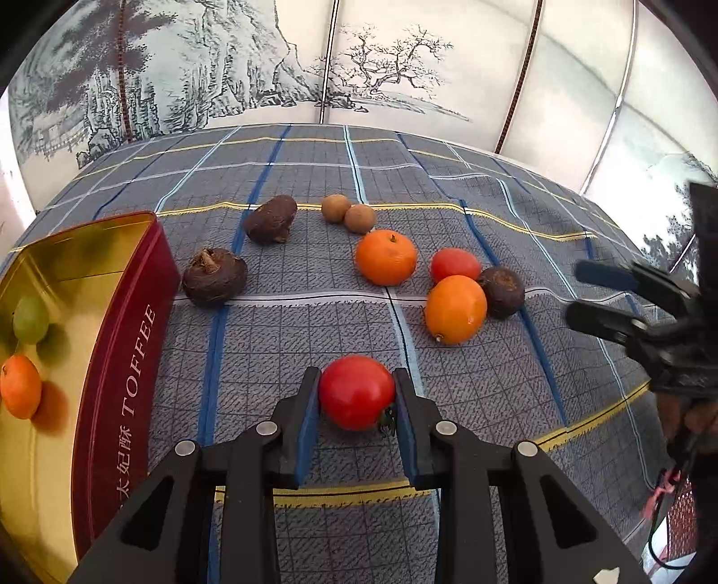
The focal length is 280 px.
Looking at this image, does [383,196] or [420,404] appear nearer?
[420,404]

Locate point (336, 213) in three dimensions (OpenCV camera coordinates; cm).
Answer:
(-1.6, -7.2, 21.0)

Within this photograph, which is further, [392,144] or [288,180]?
[392,144]

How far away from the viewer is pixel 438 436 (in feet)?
0.239

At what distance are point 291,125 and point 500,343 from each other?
1.665ft

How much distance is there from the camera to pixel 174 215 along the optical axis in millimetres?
208

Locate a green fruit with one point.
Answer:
(31, 319)

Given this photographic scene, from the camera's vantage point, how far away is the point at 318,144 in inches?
14.13

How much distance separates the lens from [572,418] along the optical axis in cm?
12.9

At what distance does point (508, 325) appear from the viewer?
0.561 ft

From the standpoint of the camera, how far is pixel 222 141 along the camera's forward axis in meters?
0.355

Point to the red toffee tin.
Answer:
[120, 359]

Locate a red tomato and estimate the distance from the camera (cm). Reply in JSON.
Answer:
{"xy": [356, 392], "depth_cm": 9.8}

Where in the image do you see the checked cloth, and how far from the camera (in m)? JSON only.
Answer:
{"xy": [471, 382], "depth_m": 0.143}

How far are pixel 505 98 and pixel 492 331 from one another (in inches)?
28.85

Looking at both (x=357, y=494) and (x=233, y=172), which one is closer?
(x=357, y=494)

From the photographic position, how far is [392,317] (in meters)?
0.163

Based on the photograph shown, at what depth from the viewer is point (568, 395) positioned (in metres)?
0.140

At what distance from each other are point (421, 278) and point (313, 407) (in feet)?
0.429

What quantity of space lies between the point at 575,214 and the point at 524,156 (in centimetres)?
37.9

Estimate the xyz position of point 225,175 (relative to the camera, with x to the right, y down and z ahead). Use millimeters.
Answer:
(-152, -149, 266)
